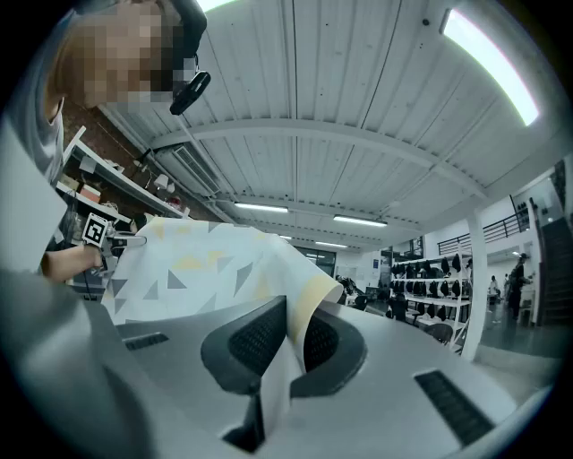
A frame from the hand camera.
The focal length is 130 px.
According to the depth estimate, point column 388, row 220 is 2.85 m from the camera.
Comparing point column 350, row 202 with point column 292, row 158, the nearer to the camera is point column 292, row 158.
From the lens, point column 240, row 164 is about 2.22 m away.
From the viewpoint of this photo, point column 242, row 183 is 2.78 m away.
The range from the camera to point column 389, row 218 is 2.85 m.
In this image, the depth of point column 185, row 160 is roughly 1.78 m.
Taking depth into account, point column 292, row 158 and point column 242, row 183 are 1.37 m apart.
